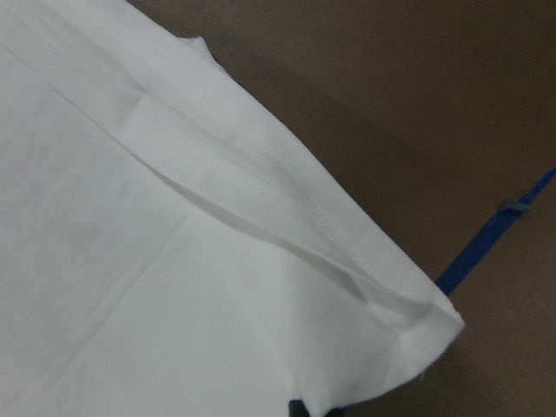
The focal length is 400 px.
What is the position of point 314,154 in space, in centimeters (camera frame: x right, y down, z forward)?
(2.0, -3.0, 22.7)

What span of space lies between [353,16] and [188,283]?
7.01 inches

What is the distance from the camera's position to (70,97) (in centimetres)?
24.5

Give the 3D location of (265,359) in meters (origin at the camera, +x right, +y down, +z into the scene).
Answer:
(-0.007, 0.083, 0.220)

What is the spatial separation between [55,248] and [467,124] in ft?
0.815

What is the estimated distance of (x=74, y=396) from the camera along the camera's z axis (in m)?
0.235

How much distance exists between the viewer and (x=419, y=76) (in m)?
0.221

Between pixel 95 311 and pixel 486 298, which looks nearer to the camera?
pixel 486 298

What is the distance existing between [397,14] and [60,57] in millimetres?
202

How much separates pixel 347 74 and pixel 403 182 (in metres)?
0.068

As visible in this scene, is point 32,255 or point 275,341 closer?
point 275,341

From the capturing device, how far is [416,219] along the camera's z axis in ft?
0.715

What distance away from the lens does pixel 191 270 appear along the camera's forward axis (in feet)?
0.757

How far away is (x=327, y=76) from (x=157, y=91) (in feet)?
0.325

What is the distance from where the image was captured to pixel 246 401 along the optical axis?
8.65 inches

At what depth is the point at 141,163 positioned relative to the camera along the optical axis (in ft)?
0.781

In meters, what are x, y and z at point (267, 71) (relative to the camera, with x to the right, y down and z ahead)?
(-0.007, -0.078, 0.232)

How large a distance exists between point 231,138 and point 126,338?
131 mm

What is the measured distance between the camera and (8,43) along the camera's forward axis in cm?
25.3

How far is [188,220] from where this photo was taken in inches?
9.16
